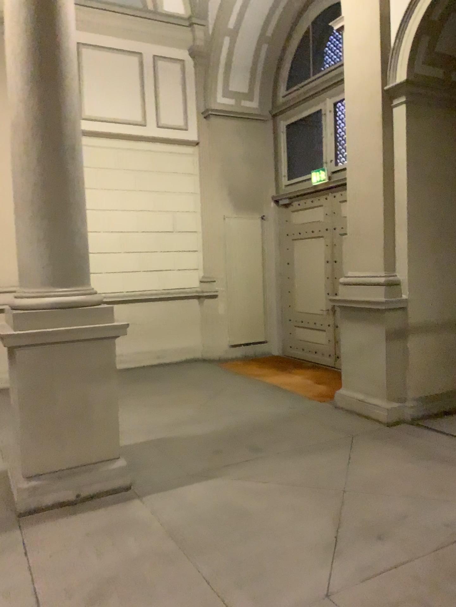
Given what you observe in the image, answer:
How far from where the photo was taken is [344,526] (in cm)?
326

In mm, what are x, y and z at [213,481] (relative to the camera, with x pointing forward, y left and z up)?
(3982, 104, -1453)

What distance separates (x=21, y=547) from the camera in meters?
3.16

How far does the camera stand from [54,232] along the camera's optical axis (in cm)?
378

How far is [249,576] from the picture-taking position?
280 cm

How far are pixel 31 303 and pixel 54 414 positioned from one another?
33.0 inches

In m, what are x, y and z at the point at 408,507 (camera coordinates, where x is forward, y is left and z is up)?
(3.48, -1.25, -1.45)

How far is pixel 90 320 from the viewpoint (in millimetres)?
3840

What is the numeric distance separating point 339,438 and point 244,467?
1.11m

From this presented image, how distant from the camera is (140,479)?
406 centimetres

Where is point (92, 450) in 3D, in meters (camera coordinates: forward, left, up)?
(3.87, 1.03, -1.18)

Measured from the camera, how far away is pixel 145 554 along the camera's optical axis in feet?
9.95

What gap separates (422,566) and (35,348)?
9.29ft

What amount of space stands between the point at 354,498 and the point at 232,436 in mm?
1575

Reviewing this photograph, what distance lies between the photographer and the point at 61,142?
12.5 feet

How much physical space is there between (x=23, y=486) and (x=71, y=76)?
3082 millimetres

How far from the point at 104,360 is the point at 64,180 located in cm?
140

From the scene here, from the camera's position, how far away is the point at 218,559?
2957 mm
